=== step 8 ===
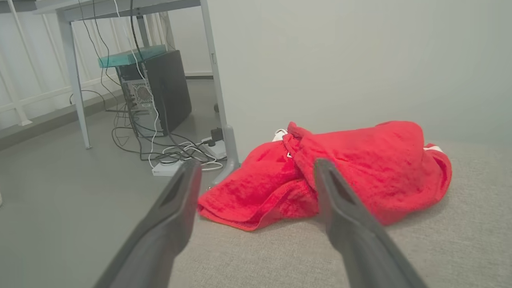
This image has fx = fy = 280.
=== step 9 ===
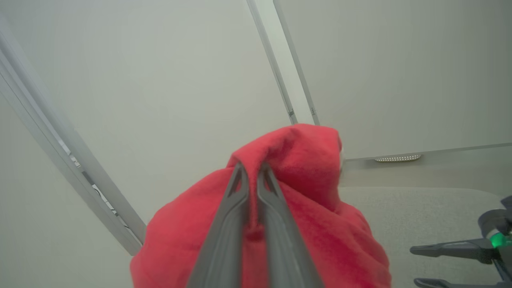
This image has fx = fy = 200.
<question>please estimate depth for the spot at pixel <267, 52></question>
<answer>Roughly 94.6 cm.</answer>
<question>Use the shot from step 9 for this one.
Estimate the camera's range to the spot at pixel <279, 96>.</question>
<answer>Estimated at 97.7 cm.</answer>
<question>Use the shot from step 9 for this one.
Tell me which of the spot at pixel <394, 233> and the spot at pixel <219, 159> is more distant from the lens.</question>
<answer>My answer is the spot at pixel <219, 159>.</answer>
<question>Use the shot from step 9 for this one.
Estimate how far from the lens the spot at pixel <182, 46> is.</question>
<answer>Roughly 65.3 cm from the viewpoint.</answer>
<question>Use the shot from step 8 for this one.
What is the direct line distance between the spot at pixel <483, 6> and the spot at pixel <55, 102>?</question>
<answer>Roughly 246.7 cm.</answer>
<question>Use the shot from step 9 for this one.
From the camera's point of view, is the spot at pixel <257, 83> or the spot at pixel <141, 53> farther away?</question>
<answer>That would be the spot at pixel <257, 83>.</answer>
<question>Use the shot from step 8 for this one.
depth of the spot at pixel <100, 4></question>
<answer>99.9 cm.</answer>
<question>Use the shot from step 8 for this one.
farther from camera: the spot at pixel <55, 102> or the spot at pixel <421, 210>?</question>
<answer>The spot at pixel <55, 102> is farther.</answer>
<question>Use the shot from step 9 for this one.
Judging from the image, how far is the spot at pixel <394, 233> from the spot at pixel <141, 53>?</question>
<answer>It comes to 77.9 cm.</answer>
